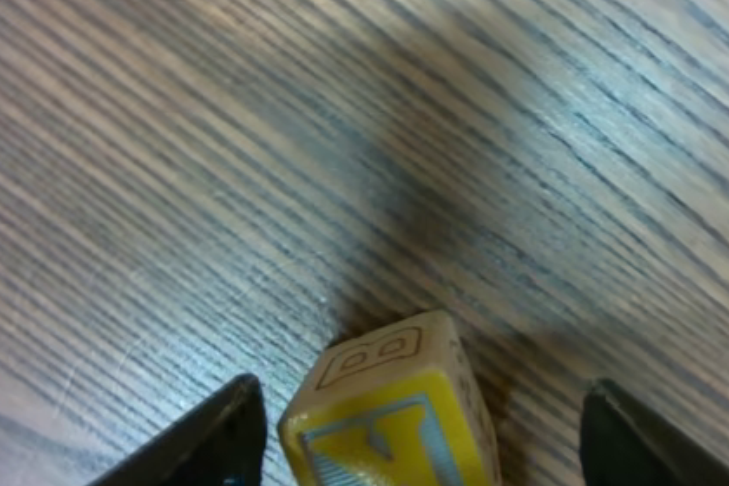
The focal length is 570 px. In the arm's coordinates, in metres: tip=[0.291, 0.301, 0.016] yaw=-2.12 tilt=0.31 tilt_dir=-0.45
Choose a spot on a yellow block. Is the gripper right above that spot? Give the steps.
Yellow block: at (393, 438)
Where the gripper would land: (419, 407)
Offset right in the image ~ -0.003 m
Offset up in the image ~ -0.002 m
Image right, in the arm's axes = (cos(yaw), sin(yaw)) = (cos(-2.12), sin(-2.12)) = (-0.522, -0.853)
Image up, in the arm's axes = (-sin(yaw), cos(yaw)) = (0.853, -0.522)
Move = offset right * image right + offset up * image up = -0.003 * (-0.522, -0.853) + (-0.002) * (0.853, -0.522) = (0.000, 0.004) m
New position = tip + move = (0.291, 0.301) + (0.000, 0.004) = (0.291, 0.305) m
Length of the move = sqrt(0.000**2 + 0.004**2) = 0.004 m
Lined up (within 0.02 m)? 0.004 < 0.02, so yes
